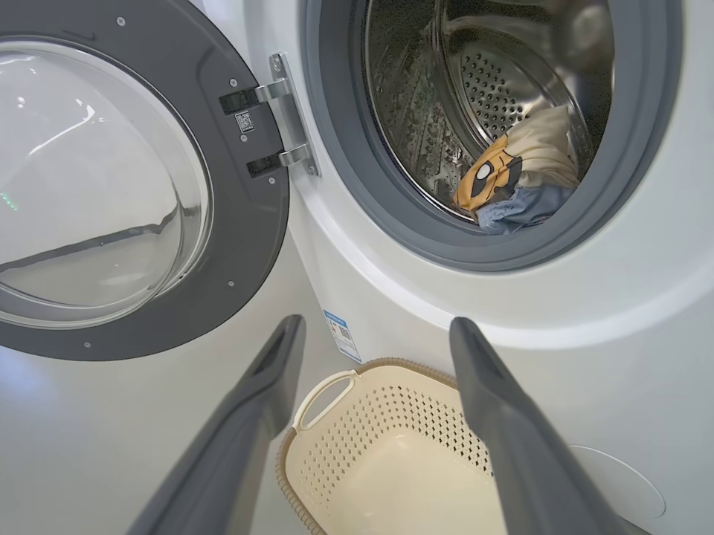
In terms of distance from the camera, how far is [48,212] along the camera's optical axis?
1.166ft

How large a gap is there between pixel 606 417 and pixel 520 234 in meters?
0.17

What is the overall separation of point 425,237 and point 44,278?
398 mm

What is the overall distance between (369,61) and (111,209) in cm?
31.5

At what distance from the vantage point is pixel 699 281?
0.664ft

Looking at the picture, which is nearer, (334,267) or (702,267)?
(702,267)

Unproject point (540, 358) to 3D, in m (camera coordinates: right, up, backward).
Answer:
(0.165, -0.082, -0.320)

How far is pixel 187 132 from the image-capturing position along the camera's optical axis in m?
0.38

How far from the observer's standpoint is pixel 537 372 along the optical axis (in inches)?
13.02

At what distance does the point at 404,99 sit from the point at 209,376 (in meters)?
0.63

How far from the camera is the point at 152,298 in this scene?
1.428ft

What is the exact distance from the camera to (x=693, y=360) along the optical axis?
22.1 cm

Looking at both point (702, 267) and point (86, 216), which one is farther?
point (86, 216)

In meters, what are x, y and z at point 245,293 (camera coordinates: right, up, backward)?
(-0.148, -0.034, -0.487)

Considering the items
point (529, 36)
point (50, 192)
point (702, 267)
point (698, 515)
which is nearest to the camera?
point (702, 267)

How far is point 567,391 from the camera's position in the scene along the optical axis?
0.32m

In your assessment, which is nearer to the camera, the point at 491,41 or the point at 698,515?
the point at 698,515

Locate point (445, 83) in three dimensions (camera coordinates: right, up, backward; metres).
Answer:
(0.134, 0.278, -0.539)

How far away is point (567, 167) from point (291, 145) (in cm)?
29.4

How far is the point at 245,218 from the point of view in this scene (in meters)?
0.44

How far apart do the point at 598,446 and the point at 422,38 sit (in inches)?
21.26

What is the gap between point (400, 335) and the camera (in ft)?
1.58

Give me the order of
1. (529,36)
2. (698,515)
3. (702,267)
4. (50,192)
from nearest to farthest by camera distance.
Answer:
(702,267) → (698,515) → (50,192) → (529,36)
